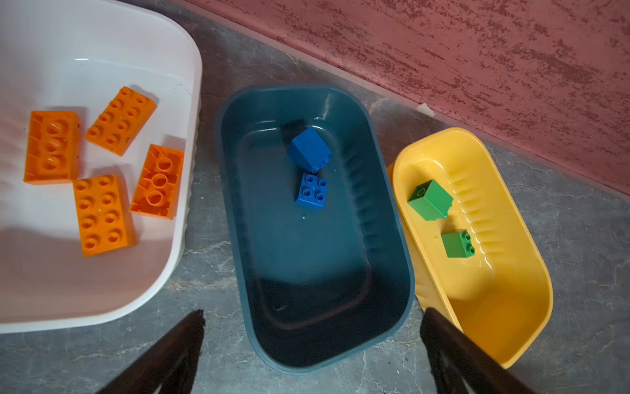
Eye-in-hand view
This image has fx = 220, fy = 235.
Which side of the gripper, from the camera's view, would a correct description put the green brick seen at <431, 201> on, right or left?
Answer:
right
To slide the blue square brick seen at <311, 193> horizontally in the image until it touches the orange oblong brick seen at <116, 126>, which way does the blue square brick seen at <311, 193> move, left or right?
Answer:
left
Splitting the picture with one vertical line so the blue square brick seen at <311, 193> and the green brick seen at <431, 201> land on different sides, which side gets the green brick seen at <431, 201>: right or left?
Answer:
right
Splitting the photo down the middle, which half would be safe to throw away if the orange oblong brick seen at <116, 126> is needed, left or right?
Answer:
right
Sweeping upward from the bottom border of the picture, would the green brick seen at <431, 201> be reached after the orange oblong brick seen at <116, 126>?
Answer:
no
